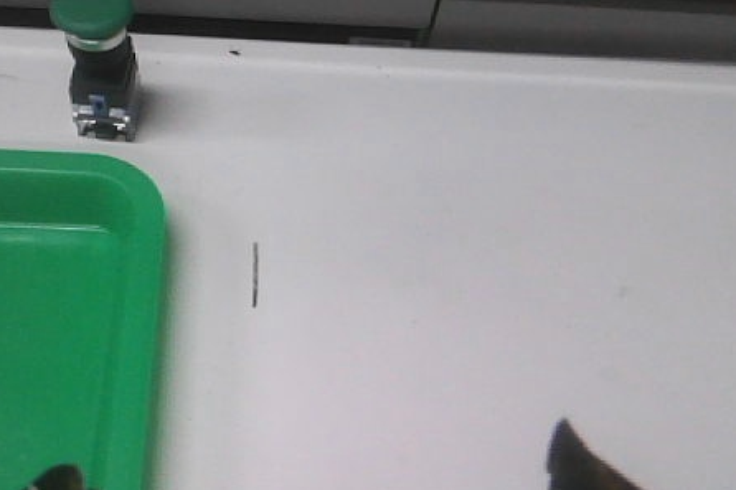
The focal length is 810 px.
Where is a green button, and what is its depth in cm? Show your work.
Location: (91, 9)
Endpoints: (50, 9), (132, 9)
Apparent span = 132 - 50 = 82 px
Physical span ≈ 3.7 cm
Distance = focal length · physical span / apparent span = 810 · 3.7 / 82 = 36.5 cm
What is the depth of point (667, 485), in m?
0.36
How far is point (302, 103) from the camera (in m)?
0.46
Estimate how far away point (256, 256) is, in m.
0.40
